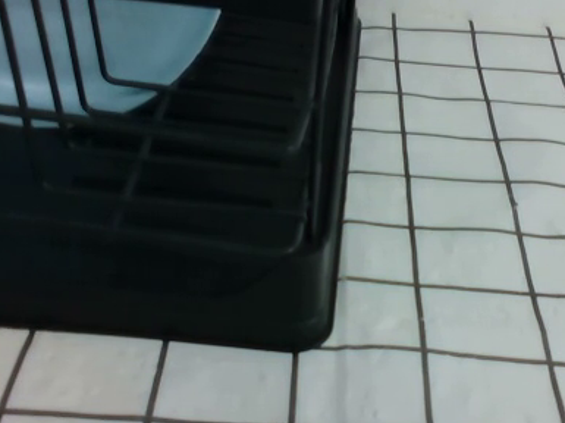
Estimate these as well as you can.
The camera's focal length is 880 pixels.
Question: Distance of the spot at [526, 109] from the lens? I need it in inches. Roughly is fine.
Answer: Approx. 20 in

Question: Is the spot at [433, 0] nearer the camera than the spot at [197, 344], or is it the reverse?
Answer: The spot at [197, 344]

Question: From the camera, how far is the spot at [35, 354]? I need it in inches. Roughly is fine.
Answer: Approx. 14 in

Question: Guess how far the spot at [552, 298] is from the lens. I need it in inches. Roughly is fine.
Answer: Approx. 15 in

Question: How far from the spot at [552, 298] is the spot at [433, 0]? I need it in inches. Roughly is fine.
Answer: Approx. 11 in

